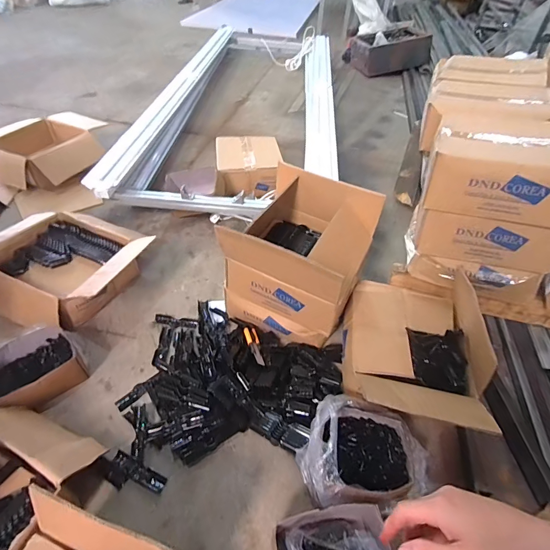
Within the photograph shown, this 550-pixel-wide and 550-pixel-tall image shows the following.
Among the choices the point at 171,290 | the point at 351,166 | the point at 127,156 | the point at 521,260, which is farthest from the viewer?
the point at 351,166

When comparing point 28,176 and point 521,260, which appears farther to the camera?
point 28,176

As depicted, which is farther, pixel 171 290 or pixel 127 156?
pixel 127 156

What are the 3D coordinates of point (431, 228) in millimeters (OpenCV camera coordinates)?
(386, -115, 910)

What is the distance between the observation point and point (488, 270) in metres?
0.927

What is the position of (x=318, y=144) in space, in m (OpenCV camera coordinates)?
(0.181, -0.542, 1.523)

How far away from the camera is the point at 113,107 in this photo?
2255mm

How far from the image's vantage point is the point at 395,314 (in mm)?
1006

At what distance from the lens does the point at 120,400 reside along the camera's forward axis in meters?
0.902

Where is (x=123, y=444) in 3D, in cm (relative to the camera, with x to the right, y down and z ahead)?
(-34.1, 38.1, 82.5)

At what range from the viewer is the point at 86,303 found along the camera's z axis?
104.9 centimetres

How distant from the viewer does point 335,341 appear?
3.542 ft

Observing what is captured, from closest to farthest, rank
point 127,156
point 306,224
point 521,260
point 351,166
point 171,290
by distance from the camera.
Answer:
point 521,260 < point 306,224 < point 171,290 < point 127,156 < point 351,166

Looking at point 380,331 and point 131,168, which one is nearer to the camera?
point 380,331

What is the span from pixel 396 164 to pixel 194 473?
1641 mm

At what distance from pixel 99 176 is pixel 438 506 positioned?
1.311m

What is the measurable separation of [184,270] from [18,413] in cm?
61.3

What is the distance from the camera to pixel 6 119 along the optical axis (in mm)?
1914

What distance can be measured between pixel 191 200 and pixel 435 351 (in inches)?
36.28

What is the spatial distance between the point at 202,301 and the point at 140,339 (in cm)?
21.0

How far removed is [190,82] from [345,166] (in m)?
0.996

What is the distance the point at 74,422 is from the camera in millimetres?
857

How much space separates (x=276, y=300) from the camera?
3.087 ft
